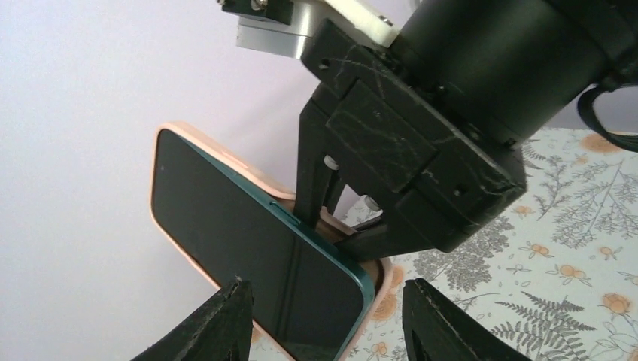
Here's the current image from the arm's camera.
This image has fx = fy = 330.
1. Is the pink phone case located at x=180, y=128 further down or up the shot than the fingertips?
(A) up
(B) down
(A)
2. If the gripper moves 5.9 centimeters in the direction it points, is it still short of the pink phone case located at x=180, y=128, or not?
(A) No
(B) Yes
(B)
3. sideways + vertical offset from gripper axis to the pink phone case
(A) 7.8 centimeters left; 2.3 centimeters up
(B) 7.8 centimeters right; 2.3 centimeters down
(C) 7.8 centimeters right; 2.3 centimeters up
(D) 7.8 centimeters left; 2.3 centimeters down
(A)
